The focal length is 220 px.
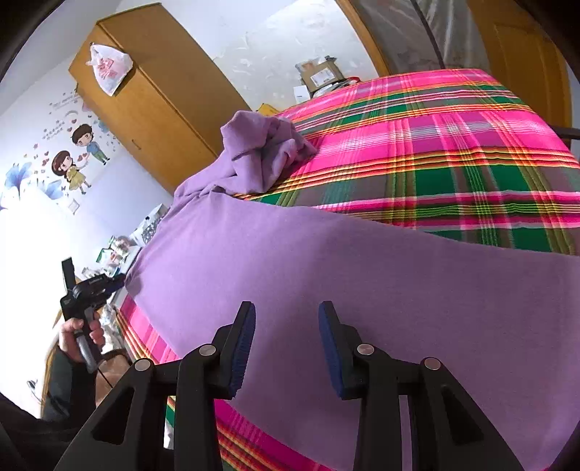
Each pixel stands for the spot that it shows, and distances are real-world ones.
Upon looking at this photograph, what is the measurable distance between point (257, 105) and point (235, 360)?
5.556ft

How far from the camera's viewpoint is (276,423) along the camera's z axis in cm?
10.7

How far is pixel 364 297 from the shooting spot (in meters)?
0.132

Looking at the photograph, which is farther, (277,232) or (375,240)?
(277,232)

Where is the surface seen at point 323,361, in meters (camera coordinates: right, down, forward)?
(0.021, 0.067, 0.121)

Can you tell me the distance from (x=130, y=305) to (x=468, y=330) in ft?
1.601

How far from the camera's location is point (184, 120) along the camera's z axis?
1000 millimetres

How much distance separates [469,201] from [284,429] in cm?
20.4

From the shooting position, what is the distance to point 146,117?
95.3 centimetres

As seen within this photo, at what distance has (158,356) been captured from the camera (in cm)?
21.8

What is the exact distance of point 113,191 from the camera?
51.42 inches

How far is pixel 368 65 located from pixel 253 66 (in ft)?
2.374

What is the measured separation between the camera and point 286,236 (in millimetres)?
203

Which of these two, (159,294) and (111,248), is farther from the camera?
(111,248)

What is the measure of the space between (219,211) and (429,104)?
35.8 cm

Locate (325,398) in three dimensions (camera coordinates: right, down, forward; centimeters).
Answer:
(2.0, 8.4, 10.5)

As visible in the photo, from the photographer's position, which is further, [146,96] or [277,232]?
[146,96]

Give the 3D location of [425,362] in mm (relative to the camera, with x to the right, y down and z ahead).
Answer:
(51, 42, 65)

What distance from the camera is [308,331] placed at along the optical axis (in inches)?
5.47

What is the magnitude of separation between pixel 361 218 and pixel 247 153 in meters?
0.164

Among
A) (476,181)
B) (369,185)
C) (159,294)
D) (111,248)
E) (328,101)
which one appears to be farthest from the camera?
(111,248)

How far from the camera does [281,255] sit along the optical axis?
19.2 cm

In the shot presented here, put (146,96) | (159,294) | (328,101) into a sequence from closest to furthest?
(159,294)
(328,101)
(146,96)
